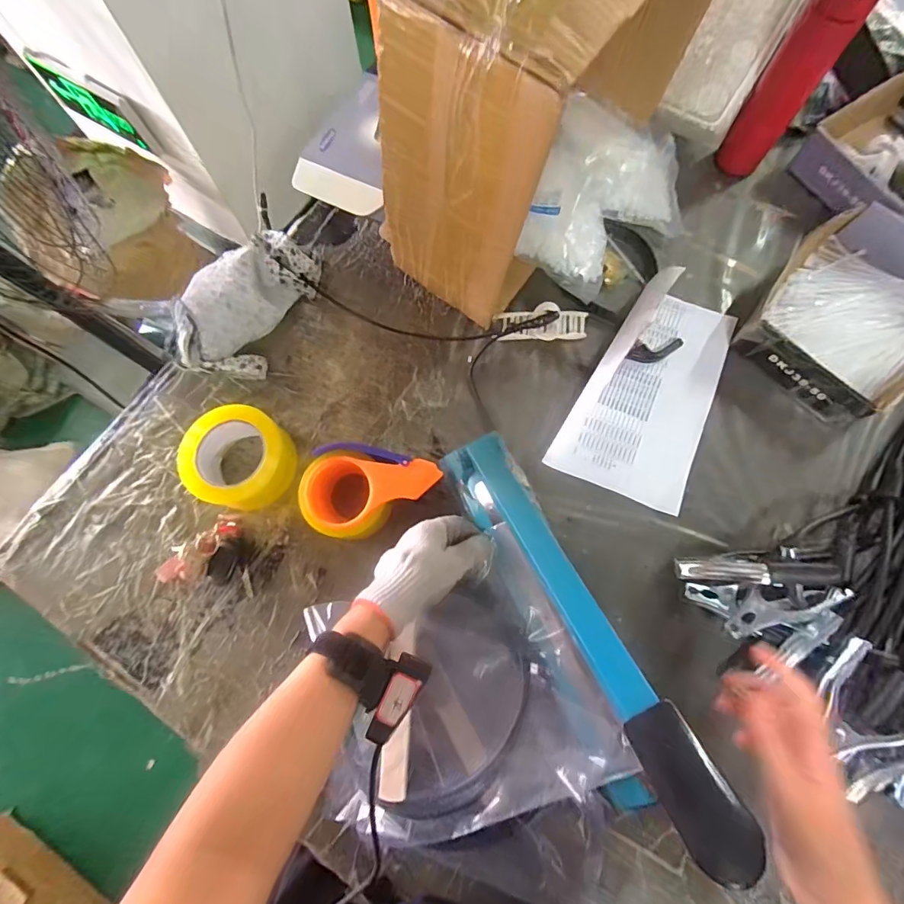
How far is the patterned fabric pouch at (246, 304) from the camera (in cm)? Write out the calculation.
Opposite edges: (284, 233), (199, 371)
Physical size ≈ 21.9 cm
Size in the image = sqrt((284 - 199)^2 + (371 - 233)^2) = 162 px
Focal length ≈ 450 px
Depth = focal length * physical size / size in the image = 450 * 21.9 / 162 = 60.8 cm
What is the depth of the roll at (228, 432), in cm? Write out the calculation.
Opposite edges: (176, 458), (298, 458)
Physical size ≈ 14.9 cm
Size in the image = 298 - 176 = 122 px
Depth = focal length * physical size / size in the image = 450 * 14.9 / 122 = 55.0 cm
